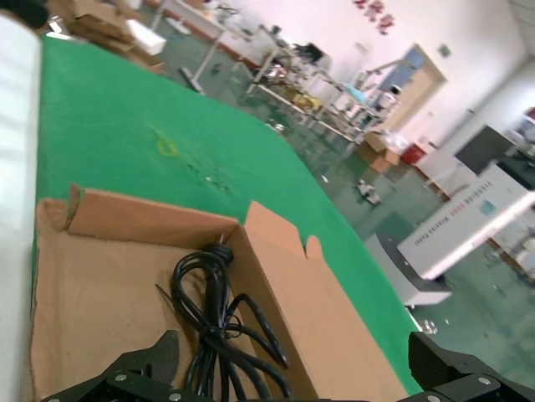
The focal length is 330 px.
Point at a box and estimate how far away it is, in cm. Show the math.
Location: (374, 152)
Edges: (364, 140), (389, 166)
Apparent span = sqrt((389 - 364)^2 + (166 - 140)^2) = 36 px
Real span ≈ 57.9 cm
Distance from the camera = focal length * real span / apparent span = 330 * 57.9 / 36 = 530.8 cm
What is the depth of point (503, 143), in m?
5.37
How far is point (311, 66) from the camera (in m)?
4.35
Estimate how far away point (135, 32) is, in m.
1.68
